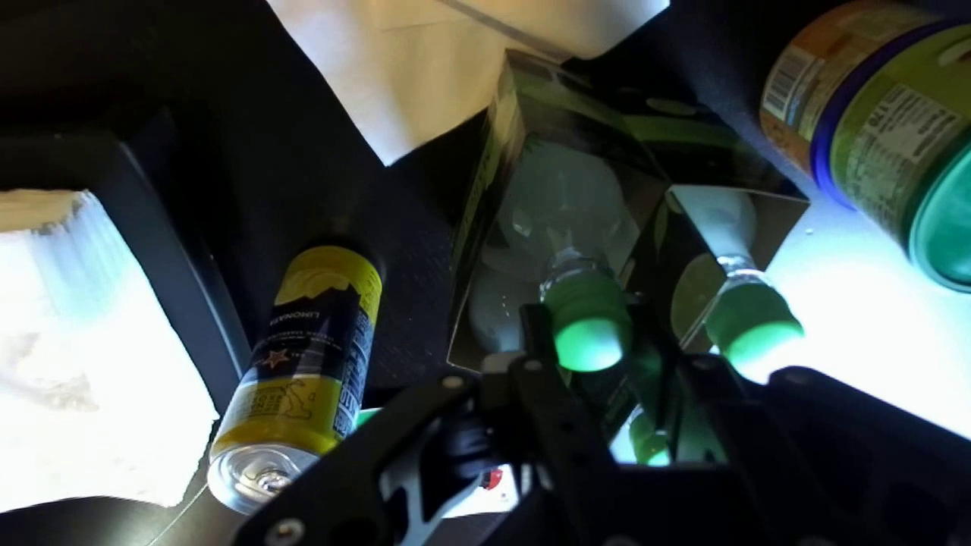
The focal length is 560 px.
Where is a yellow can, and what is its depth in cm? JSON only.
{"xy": [303, 364], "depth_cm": 24.9}
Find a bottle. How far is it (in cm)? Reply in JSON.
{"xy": [573, 262], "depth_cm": 17.4}
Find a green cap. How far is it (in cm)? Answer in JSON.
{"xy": [588, 334], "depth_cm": 15.4}
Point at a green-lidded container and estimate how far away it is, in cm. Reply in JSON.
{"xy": [887, 121], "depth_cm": 20.8}
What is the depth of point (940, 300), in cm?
38.2
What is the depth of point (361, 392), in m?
0.272
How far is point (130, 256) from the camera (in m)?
0.288
